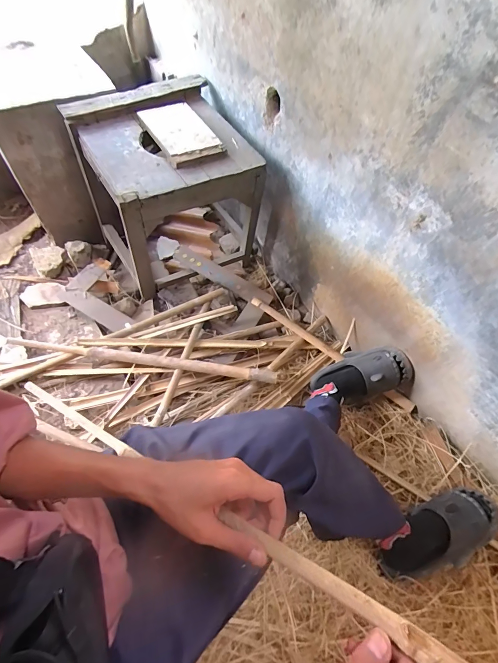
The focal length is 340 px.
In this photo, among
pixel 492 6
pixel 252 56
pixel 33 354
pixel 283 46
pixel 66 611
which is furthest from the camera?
pixel 33 354

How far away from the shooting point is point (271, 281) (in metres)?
1.309

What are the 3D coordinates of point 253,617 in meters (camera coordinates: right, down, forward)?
(0.010, 0.595, 0.704)

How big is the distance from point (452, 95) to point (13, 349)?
3.947 ft

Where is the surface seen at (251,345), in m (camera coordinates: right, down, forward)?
(0.007, 0.045, 1.074)

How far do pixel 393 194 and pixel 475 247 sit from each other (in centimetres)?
20.3

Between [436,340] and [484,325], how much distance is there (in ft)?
0.410

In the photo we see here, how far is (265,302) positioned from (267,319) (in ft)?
0.238

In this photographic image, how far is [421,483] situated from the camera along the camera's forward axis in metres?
0.874

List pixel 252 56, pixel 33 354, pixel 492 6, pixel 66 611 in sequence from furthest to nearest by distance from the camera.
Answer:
pixel 33 354, pixel 252 56, pixel 492 6, pixel 66 611

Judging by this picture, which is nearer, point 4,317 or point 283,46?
point 283,46

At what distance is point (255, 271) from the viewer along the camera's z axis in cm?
127.3

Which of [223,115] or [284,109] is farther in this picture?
[223,115]

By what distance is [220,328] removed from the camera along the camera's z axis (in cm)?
112.0

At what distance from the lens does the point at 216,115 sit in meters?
1.058

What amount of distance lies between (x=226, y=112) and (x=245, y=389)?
86.7cm

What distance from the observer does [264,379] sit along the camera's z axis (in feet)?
3.180

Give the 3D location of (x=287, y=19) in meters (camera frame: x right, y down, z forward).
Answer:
(0.087, -0.708, 0.767)

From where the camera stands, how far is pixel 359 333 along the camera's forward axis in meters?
1.049

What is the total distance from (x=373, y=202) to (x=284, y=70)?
1.339ft

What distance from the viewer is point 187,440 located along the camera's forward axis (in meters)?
0.553

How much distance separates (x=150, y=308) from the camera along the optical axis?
1.196 metres

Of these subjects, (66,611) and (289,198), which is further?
(289,198)
